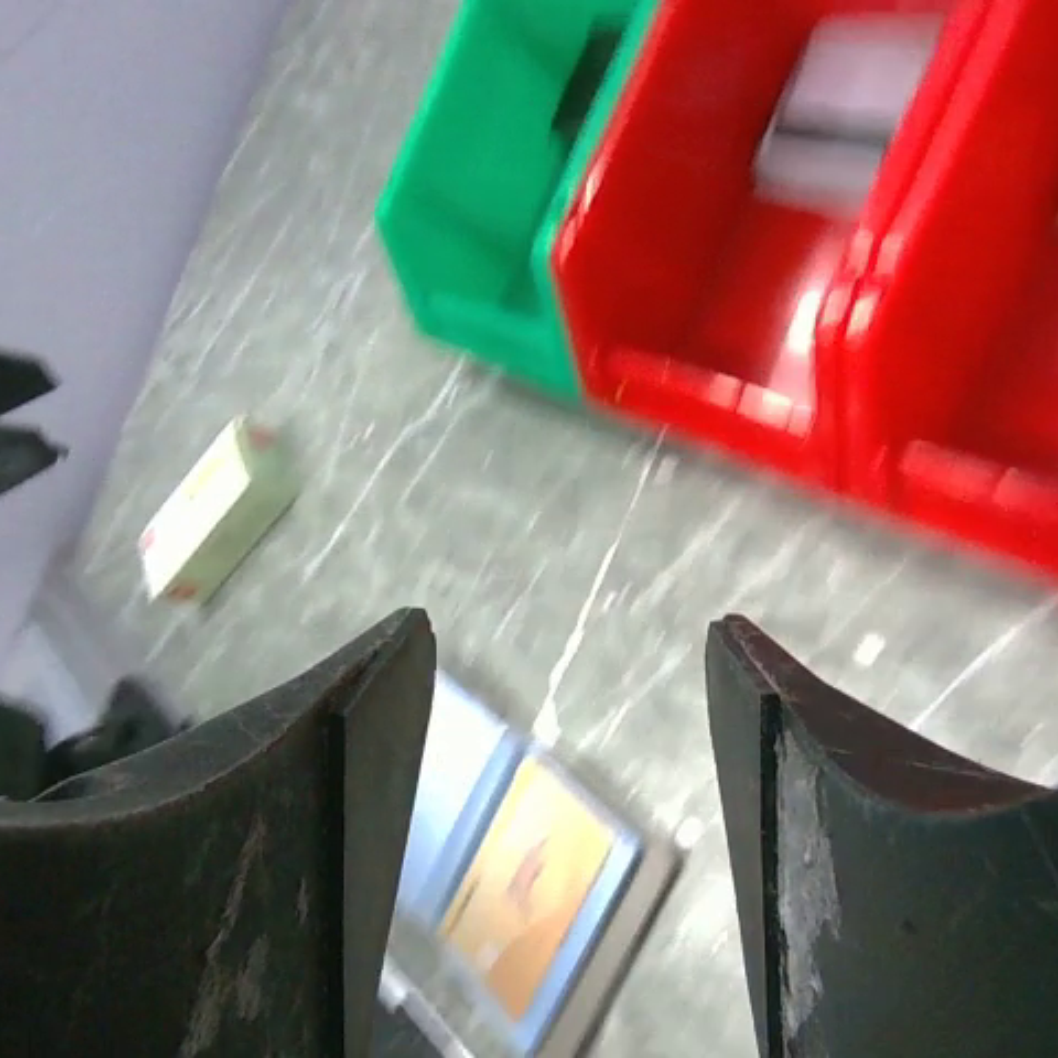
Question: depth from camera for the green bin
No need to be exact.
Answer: About 16 in

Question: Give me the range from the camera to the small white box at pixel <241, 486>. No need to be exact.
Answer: About 19 in

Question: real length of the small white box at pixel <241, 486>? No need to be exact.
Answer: About 5 in

